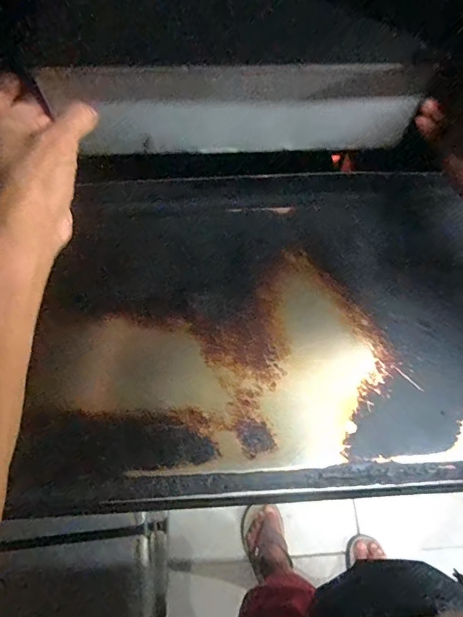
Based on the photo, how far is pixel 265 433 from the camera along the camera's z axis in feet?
1.19

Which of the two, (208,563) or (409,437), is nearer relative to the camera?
(409,437)

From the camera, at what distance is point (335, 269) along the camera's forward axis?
0.43 m

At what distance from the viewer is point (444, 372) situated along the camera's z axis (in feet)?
1.27

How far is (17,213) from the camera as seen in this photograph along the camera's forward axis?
0.29 meters

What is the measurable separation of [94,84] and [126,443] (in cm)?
31.2

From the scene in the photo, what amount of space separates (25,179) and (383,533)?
51.04 inches

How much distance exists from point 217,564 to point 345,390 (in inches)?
39.68

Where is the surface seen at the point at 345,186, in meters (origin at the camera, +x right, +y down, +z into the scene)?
(0.123, -0.132, 0.473)

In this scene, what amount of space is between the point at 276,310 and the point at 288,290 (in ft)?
0.08

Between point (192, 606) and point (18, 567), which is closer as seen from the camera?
point (18, 567)

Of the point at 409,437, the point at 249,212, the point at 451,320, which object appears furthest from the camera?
the point at 249,212

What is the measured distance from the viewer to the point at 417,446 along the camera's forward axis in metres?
0.36

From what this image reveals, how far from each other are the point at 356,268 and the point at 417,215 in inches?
3.77

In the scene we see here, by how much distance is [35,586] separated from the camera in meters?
0.61

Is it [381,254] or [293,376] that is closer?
[293,376]

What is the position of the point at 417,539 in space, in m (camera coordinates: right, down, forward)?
(0.535, 0.667, 1.266)

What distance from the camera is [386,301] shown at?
1.377ft

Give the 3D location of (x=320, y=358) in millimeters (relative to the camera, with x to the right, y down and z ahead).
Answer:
(79, 44, 390)

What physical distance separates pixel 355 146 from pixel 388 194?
0.06 metres

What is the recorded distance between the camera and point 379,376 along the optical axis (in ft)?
1.26

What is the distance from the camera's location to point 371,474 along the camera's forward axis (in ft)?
1.16

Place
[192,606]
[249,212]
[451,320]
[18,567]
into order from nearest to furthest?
[451,320], [249,212], [18,567], [192,606]
